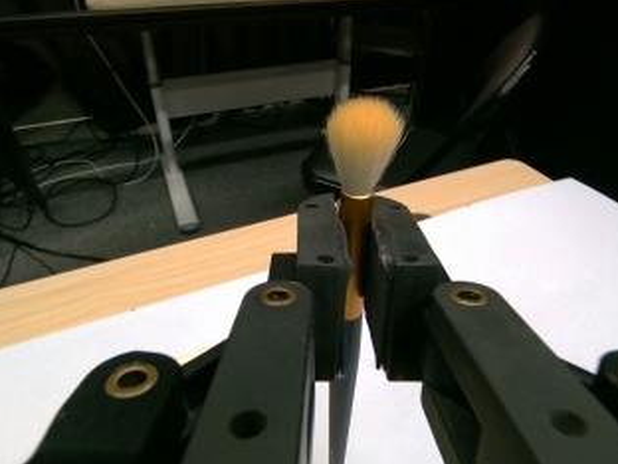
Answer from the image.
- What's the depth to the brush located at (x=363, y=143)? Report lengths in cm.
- 9.1 centimeters
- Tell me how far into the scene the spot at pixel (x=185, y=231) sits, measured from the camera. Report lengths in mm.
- 1554 millimeters
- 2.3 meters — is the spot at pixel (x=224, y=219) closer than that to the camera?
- Yes
